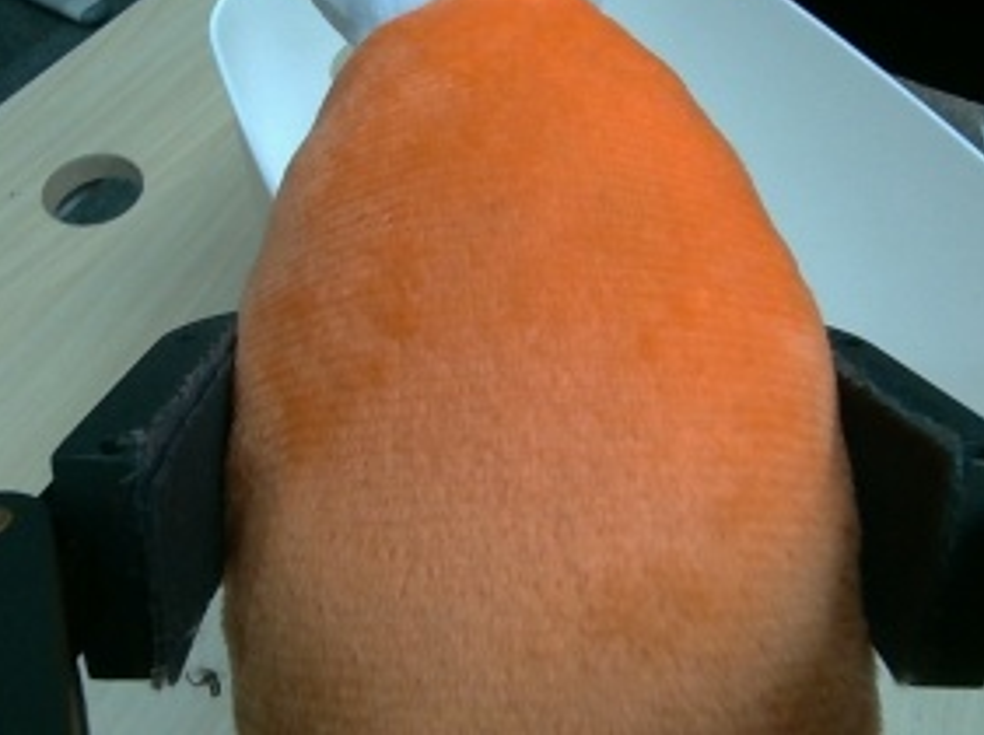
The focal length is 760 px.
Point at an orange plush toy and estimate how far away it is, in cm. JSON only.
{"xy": [544, 523], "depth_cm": 6.4}
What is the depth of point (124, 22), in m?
0.45
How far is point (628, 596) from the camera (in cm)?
6.3
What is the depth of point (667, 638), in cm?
6.2
